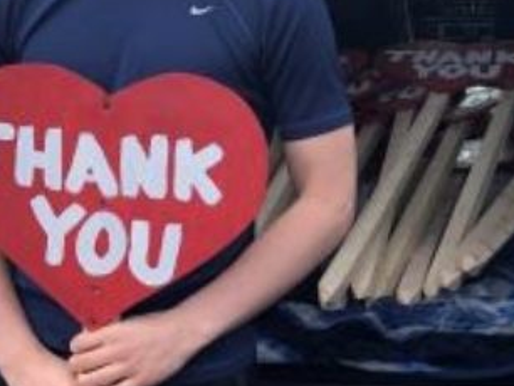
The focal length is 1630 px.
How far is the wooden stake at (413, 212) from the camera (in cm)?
370.3
